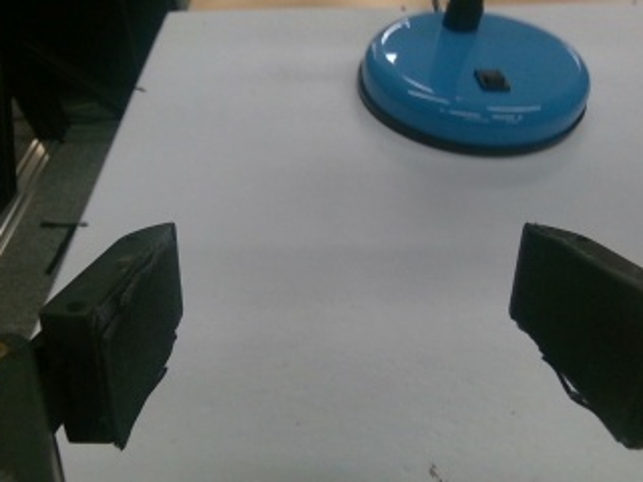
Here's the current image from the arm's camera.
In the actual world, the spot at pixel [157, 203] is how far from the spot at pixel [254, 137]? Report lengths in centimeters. Around 7.2 centimeters.
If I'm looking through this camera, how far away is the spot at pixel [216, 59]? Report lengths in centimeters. It's 32.1 centimeters away.
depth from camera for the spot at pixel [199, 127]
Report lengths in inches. I'd say 10.4 inches.
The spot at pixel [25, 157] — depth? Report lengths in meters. About 1.297 meters from the camera.
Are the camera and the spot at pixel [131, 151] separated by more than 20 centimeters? yep
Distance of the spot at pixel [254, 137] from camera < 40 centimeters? yep
